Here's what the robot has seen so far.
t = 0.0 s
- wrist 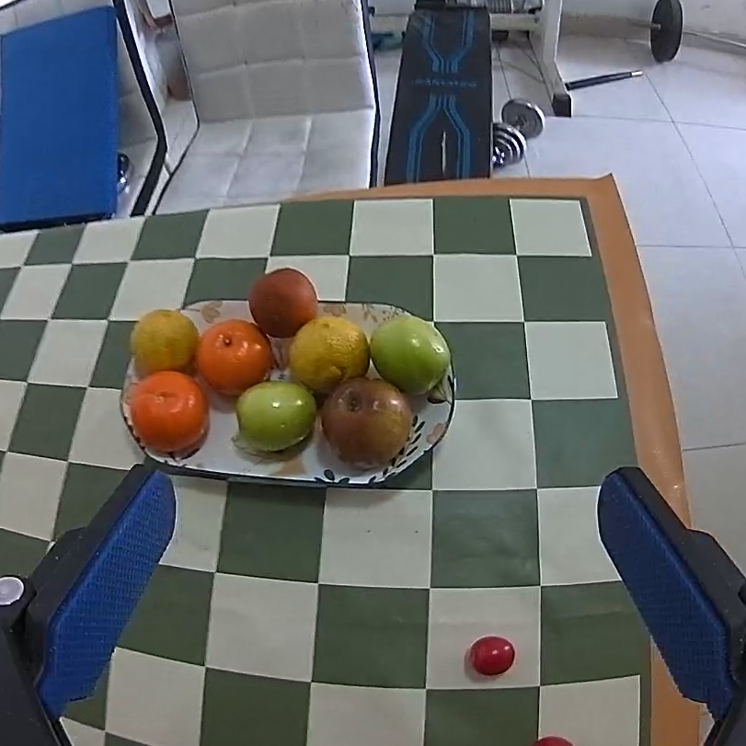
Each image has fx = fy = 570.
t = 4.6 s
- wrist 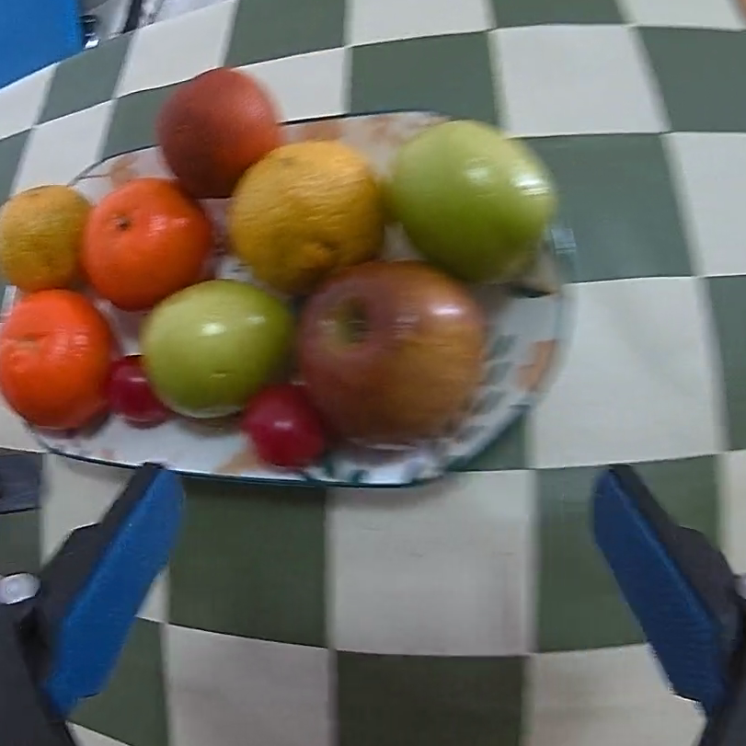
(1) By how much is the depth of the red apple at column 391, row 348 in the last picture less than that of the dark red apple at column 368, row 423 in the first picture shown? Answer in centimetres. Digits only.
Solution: 20.7
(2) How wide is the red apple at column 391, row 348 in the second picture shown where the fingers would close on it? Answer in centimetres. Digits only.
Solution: 6.0
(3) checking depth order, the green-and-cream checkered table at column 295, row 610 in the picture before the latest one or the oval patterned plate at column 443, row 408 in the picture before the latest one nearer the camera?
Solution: green-and-cream checkered table
